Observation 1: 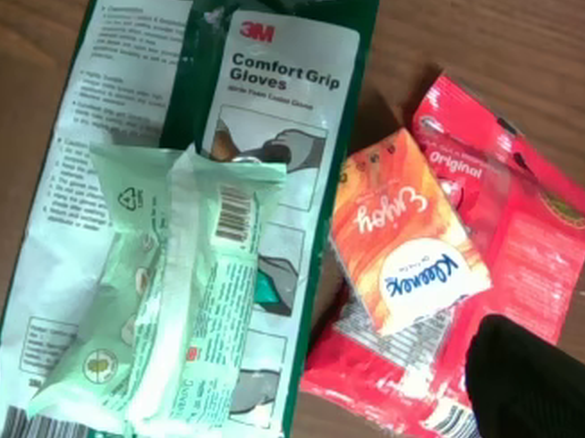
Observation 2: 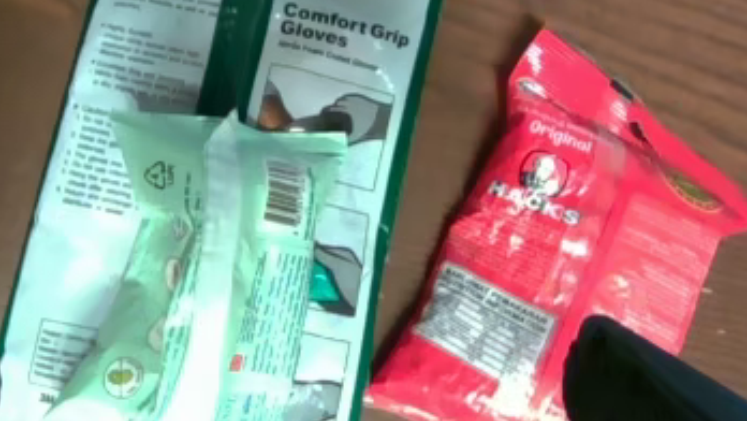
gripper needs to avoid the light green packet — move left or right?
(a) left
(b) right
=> (b) right
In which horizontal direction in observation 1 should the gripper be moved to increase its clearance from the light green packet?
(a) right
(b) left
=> (a) right
